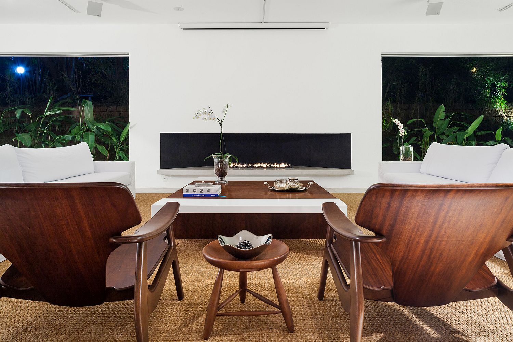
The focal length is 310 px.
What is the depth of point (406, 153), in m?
4.059
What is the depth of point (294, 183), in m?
2.731
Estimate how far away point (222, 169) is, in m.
2.975
